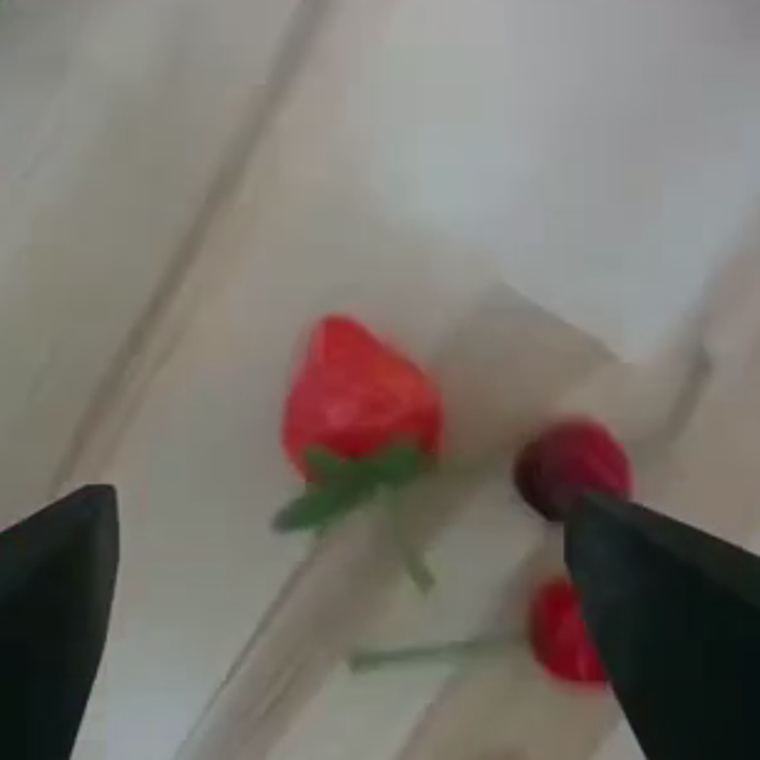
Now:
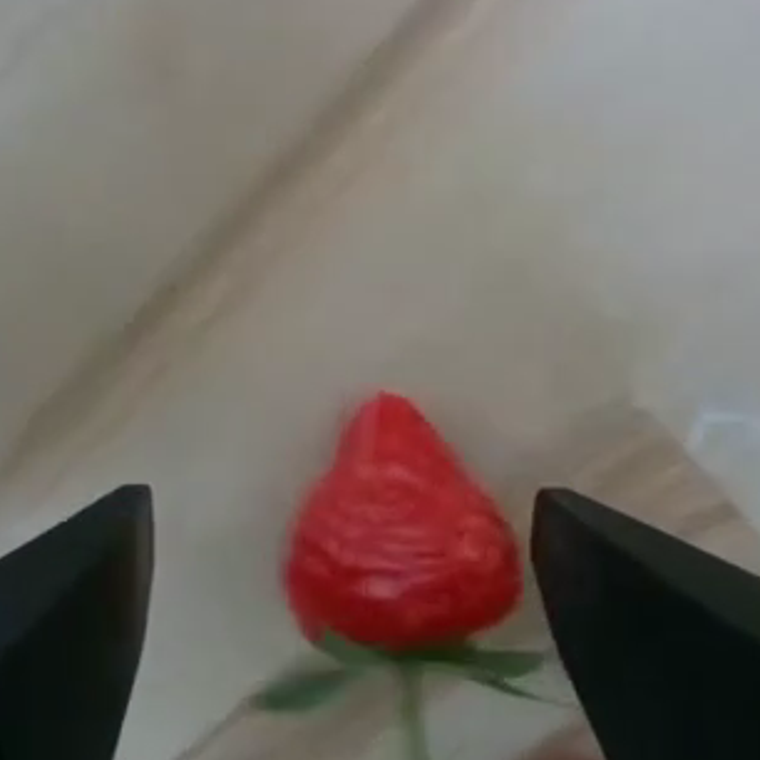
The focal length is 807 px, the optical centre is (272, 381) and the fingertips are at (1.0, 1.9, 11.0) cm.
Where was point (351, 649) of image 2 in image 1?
[330, 465]
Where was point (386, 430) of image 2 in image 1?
[332, 338]
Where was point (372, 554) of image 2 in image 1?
[337, 411]
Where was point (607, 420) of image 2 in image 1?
[486, 302]
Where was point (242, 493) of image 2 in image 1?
[245, 399]
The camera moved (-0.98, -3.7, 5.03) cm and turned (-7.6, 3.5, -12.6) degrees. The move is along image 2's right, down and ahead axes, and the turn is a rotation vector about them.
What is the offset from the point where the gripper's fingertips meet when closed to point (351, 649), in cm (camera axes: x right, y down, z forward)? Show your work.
Same point in image 1: (330, 465)
Lens distortion: small
Corrected for the turn = (330, 465) rotated by (7.6, -3.5, 12.6) degrees = (273, 364)
Disparity in y = 364 - 649 = -285 px
Pixels from centre = 364 - 381 = -17 px
Depth = (focal length * move down - pixels from centre * move ahead) / disparity = (807 * (-3.7) - (-17) * 5.03) / (-285) = (-2985.9 - (-85.51)) / (-285) = -2900.39 / (-285) = 10.2 cm
Right of the camera = (x - centre x) * depth / focal length = (351 - 272) * 10.2 / 807 = 1.0 cm
Down from the camera = (y - centre y) * depth / focal length = (649 - 381) * 10.2 / 807 = 3.4 cm
From the fingertips = (right, down, depth) - fingertips = (1.0, 3.4, 10.2) - (1.0, 1.9, 11.0) = (0.0, 1.5, -0.8) cm
Would closing now pinch that exact spot? maybe
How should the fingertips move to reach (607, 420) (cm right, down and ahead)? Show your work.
Same point in image 1: (486, 302)
Lens distortion: small
Corrected for the turn = (486, 302) rotated by (7.6, -3.5, 12.6) degrees = (461, 239)
Disparity in y = 239 - 420 = -181 px
Pixels from centre = 239 - 381 = -142 px
Depth = (focal length * move down - pixels from centre * move ahead) / disparity = (807 * (-3.7) - (-142) * 5.03) / (-181) = (-2985.9 - (-714.26)) / (-181) = -2271.64 / (-181) = 12.6 cm
Right of the camera = (x - centre x) * depth / focal length = (607 - 272) * 12.6 / 807 = 5.2 cm
Down from the camera = (y - centre y) * depth / focal length = (420 - 381) * 12.6 / 807 = 0.6 cm
From the fingertips = (right, down, depth) - fingertips = (5.2, 0.6, 12.6) - (1.0, 1.9, 11.0) = (4.2, -1.3, 1.6) cm
Would closing now pinch that exact spot? no
